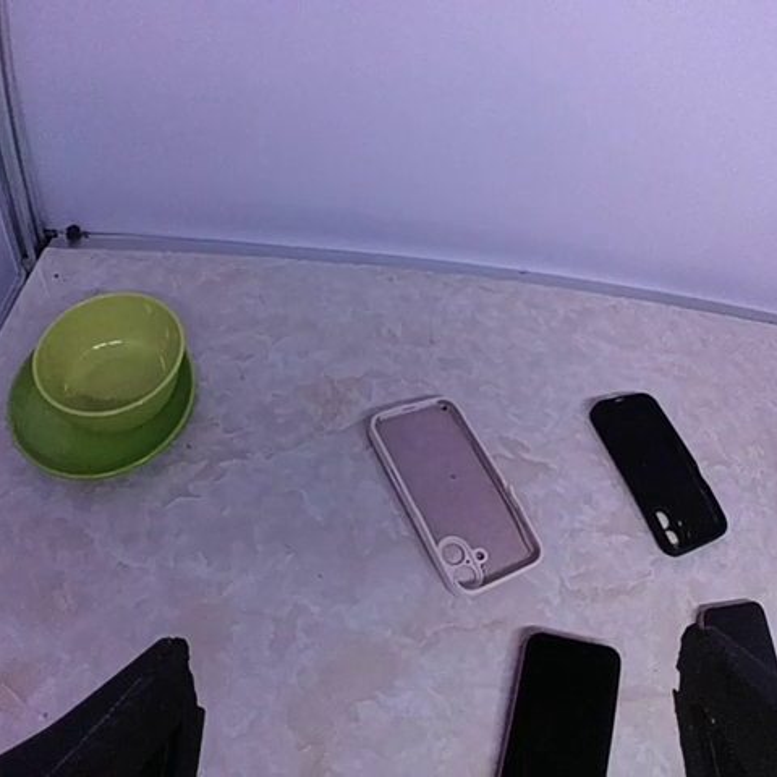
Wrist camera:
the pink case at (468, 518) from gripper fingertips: 306 millimetres
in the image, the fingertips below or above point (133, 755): above
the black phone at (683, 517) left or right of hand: right
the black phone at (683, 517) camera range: 434 millimetres
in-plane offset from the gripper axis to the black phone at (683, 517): right 211 millimetres; down 199 millimetres
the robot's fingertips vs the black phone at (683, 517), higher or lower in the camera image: lower
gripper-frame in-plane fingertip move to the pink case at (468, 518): right 28 millimetres; down 169 millimetres
